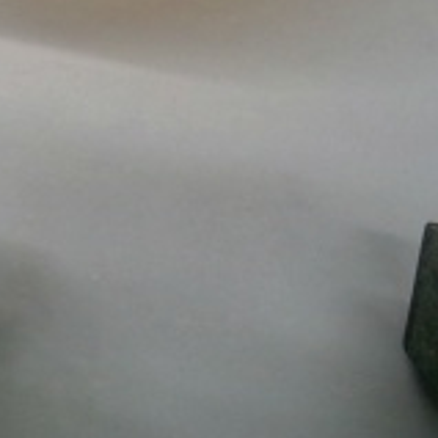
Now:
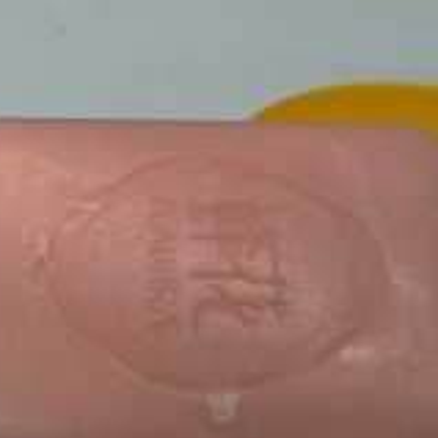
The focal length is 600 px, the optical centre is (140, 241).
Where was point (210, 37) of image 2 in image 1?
out of view
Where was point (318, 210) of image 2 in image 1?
moved
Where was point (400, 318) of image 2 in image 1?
moved
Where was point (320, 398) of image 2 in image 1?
moved
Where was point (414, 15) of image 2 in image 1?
out of view
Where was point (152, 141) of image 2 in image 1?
moved
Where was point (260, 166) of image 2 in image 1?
moved
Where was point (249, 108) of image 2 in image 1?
out of view
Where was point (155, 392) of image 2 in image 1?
moved
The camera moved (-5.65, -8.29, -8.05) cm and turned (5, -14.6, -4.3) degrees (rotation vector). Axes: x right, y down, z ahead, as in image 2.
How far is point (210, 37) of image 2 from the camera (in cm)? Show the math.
Same point in image 1: out of view, so can't triangulate
Estimated depth ~ 33.7 cm
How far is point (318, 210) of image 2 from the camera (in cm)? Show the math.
Same point in image 1: it moved, so can't triangulate
Estimated depth ~ 8.1 cm
